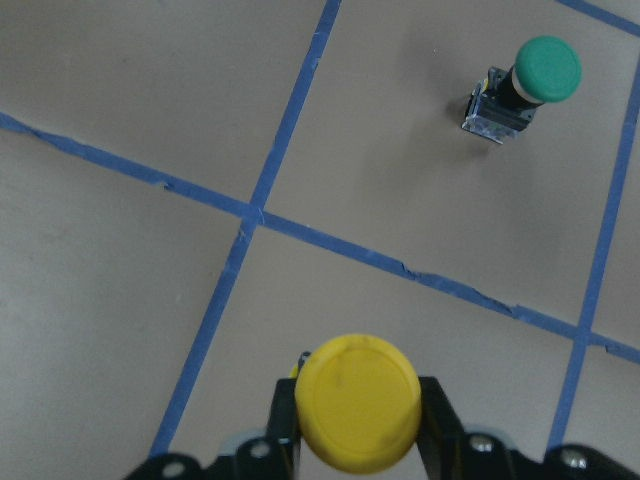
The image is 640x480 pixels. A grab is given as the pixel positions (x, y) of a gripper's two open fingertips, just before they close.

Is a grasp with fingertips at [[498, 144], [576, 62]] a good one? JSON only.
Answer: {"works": true}

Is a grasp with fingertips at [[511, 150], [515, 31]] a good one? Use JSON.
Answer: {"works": true}

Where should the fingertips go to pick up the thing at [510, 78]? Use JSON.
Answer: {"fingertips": [[489, 53], [552, 129]]}

